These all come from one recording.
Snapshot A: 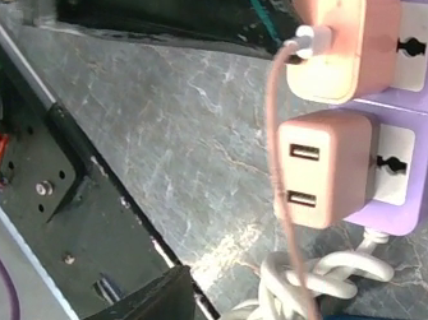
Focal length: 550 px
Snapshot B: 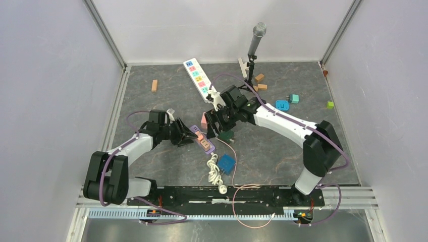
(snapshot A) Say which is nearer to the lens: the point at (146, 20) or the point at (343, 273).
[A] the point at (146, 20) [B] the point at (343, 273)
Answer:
[A]
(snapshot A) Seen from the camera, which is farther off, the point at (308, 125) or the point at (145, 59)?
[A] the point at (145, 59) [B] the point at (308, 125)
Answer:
[A]
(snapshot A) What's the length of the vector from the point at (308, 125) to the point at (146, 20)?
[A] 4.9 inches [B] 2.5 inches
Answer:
[B]
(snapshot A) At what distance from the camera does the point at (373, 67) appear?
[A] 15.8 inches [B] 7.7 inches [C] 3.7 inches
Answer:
[B]
